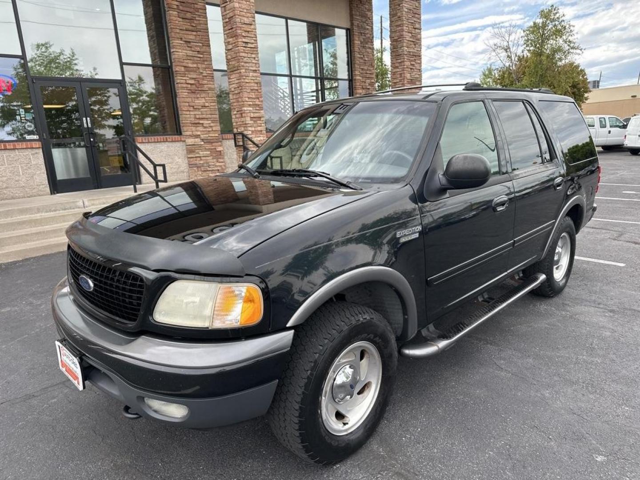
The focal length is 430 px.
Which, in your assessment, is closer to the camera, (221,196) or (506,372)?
(221,196)

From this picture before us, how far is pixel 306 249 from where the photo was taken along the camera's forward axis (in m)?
2.02

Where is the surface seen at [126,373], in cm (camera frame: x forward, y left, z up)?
(188, 85, -58)

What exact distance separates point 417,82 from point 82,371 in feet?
47.6

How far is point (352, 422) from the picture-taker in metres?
2.38

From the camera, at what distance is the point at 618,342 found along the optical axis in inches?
141

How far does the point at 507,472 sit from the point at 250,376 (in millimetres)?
1463

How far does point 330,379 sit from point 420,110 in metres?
1.86

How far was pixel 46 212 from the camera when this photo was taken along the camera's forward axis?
25.1 ft

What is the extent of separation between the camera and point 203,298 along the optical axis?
6.07 ft

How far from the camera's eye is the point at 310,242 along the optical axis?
2043 mm

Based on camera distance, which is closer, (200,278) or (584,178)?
(200,278)

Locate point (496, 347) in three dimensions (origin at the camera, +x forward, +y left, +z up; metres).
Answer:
(3.54, -1.45, -0.89)

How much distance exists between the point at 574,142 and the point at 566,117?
10.6 inches

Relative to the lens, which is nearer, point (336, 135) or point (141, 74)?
point (336, 135)

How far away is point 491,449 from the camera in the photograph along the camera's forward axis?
2379mm

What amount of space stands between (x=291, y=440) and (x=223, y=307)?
749 millimetres

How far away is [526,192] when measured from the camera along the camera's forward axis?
11.5ft

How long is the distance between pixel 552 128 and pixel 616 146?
23.8 m

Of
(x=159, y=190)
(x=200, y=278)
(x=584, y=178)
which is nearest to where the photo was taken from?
(x=200, y=278)

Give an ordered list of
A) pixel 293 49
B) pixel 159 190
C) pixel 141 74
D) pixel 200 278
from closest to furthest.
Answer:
pixel 200 278 < pixel 159 190 < pixel 141 74 < pixel 293 49

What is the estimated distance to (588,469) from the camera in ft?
7.33

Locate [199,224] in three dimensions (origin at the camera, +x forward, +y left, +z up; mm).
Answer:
(2154, 604, 79)
